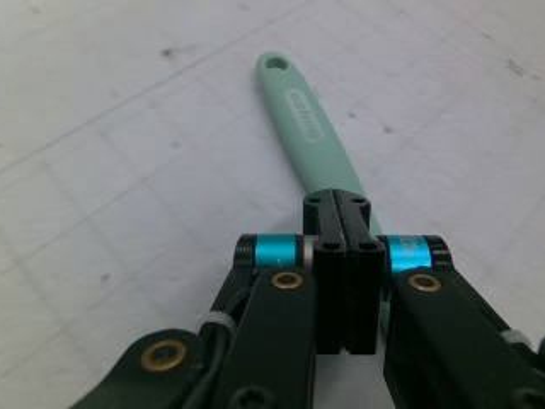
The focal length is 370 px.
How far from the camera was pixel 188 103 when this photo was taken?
0.135 meters

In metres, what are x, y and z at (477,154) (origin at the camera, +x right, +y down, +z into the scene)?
(0.076, -0.019, 0.131)

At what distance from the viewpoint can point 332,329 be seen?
75 mm

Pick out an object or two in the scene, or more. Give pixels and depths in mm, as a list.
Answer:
- mint-green spatula (312,135): 113 mm

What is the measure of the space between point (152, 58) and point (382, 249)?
119 mm

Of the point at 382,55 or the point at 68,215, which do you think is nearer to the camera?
the point at 68,215

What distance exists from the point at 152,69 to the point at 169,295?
0.087m

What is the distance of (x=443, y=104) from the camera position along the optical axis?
14.2 cm

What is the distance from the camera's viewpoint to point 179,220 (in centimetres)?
11.3

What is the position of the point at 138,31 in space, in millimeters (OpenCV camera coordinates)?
(-53, -69, 151)

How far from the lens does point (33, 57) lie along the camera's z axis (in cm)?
14.1

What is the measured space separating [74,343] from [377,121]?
0.385ft

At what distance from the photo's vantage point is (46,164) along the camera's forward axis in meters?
0.120

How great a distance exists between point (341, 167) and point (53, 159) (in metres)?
0.090

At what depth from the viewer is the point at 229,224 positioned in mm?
114

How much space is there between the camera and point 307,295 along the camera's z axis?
0.062m

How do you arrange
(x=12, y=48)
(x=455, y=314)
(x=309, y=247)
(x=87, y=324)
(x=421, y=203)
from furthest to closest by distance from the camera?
(x=12, y=48)
(x=421, y=203)
(x=87, y=324)
(x=309, y=247)
(x=455, y=314)

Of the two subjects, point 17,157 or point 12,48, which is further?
point 12,48
